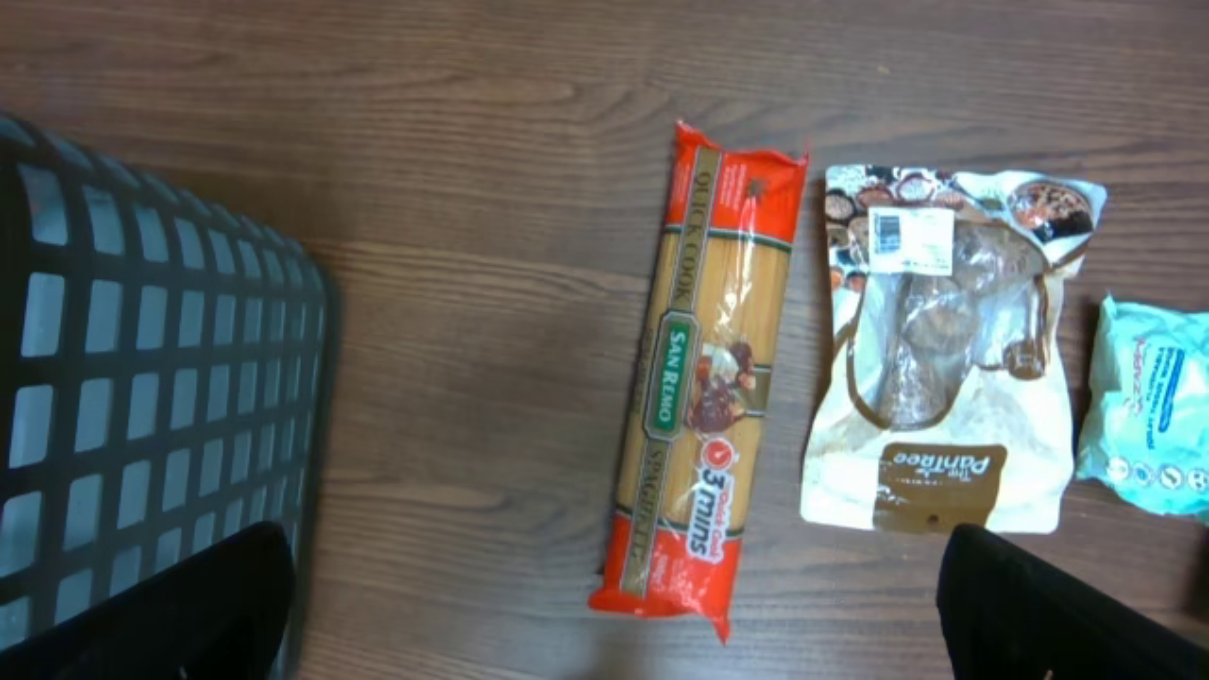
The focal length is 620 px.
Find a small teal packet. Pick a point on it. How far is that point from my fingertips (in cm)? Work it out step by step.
Where the fingertips would meet: at (602, 559), depth ≈ 9.5 cm
Small teal packet: at (1143, 441), depth ≈ 35.6 cm
Ahead = object depth − fingertip depth = 35.6 − 9.5 = 26.1 cm
Right of the fingertips ≈ 31.5 cm
Down from the fingertips ≈ 2.5 cm
Total distance = √(ahead² + right² + down²) = √(26.1² + 31.5² + 2.5²) = 41.0 cm
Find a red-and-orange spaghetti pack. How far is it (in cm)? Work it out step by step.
Pixel: (699, 403)
Edges: (659, 617), (745, 151)
Size in the image = √((745 − 659)² + (617 − 151)²) = 474 px
Physical size ≈ 28.9 cm
Depth = focal length × physical size ÷ size in the image = 620 × 28.9 ÷ 474 = 37.8 cm
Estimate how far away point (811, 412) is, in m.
0.401
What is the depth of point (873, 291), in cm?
36.8
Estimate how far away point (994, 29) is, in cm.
38.6
